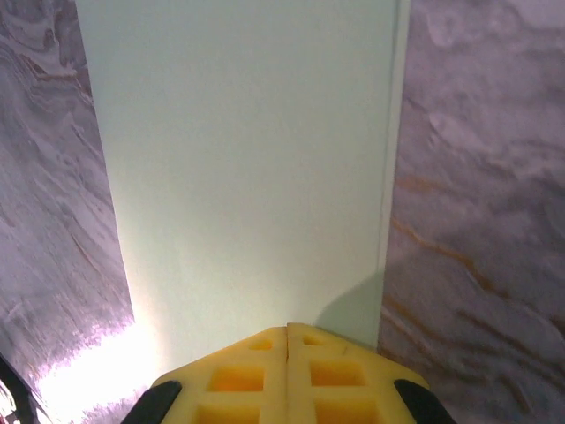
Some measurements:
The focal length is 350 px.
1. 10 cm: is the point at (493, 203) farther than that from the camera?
No.
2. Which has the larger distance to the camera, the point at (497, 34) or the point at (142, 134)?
The point at (142, 134).
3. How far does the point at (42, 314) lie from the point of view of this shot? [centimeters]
22.3 cm.
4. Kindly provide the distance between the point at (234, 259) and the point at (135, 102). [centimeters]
5.9 cm.
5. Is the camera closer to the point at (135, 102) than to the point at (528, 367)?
No.
